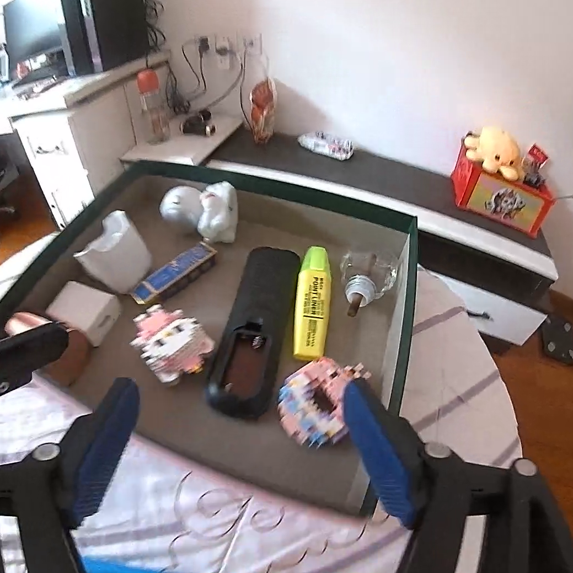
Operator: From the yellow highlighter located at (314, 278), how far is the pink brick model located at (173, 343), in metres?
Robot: 0.121 m
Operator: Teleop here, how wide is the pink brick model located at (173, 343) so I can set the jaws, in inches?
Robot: 1.7 in
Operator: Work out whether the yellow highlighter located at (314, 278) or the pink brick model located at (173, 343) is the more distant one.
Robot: The yellow highlighter
